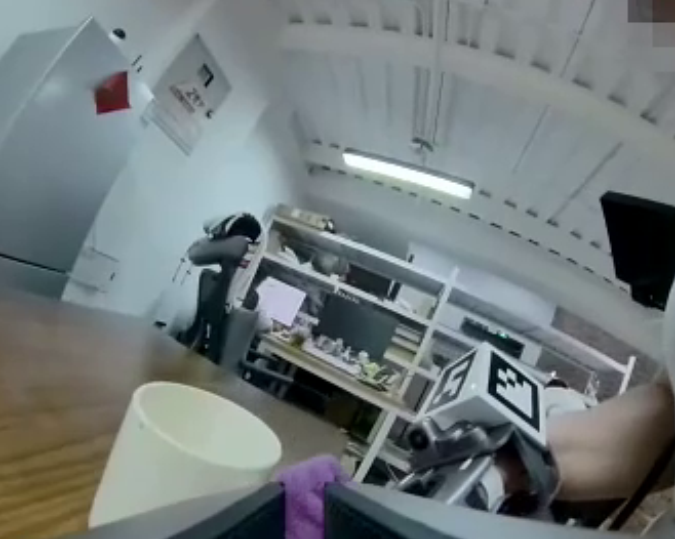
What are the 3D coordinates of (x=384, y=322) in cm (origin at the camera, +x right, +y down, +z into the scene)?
(41.7, 45.7, 267.3)

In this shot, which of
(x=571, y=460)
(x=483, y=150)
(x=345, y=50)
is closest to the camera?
(x=571, y=460)

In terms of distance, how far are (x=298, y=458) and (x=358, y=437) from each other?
8.184ft

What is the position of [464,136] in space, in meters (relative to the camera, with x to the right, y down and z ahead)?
(1.167, -1.243, 2.774)

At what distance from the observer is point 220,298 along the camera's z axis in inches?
55.29

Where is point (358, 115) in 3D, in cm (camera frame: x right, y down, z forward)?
(22.9, -159.2, 315.5)

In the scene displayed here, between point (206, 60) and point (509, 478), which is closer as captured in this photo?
point (509, 478)

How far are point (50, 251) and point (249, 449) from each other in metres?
1.379

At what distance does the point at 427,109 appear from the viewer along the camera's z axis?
8.808 ft

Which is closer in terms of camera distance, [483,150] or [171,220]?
[171,220]

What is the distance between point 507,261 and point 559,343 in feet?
3.701

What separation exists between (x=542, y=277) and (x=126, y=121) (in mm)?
4132

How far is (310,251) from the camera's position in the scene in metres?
3.985

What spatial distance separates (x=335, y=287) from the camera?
10.475 ft

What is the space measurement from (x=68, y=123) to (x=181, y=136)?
105.6cm

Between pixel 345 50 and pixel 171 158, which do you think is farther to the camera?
pixel 345 50

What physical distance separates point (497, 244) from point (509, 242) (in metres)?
0.160

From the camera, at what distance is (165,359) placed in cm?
49.9

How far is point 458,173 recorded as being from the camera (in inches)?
129.07

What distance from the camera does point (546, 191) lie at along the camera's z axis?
2.830m

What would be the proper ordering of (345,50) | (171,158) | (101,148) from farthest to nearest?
(345,50) → (171,158) → (101,148)

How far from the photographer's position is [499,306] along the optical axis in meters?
2.909

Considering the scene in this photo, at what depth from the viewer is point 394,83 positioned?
2571mm
